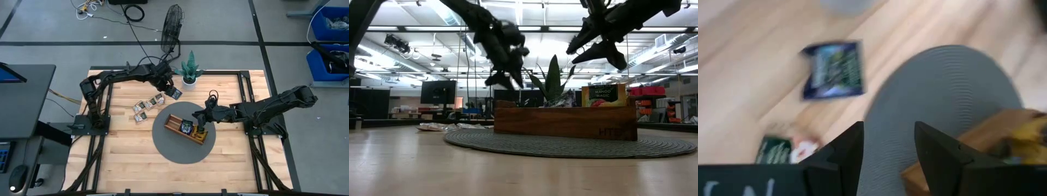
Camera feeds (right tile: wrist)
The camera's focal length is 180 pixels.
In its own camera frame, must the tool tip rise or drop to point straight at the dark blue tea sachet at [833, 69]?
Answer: up
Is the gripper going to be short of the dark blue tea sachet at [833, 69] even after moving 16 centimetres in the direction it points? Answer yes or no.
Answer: No
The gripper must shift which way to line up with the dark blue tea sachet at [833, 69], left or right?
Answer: left
